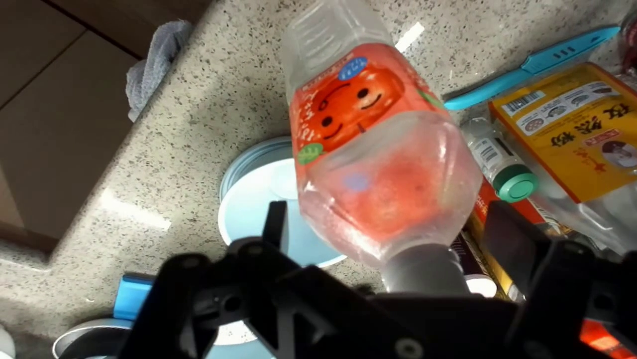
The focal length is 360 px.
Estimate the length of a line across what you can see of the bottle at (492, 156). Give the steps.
Real span ≈ 11.8 cm
Edge pixels: (464, 122), (526, 197)
Span in the image = √((526 - 464)² + (197 - 122)²) = 97 px
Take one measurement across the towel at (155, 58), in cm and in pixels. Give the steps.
Real span ≈ 13.6 cm
Edge pixels: (128, 101), (181, 20)
Span in the image = √((181 - 128)² + (101 - 20)²) = 97 px
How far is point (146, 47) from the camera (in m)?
1.163
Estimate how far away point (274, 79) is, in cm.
39.2
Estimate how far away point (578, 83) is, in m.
0.402
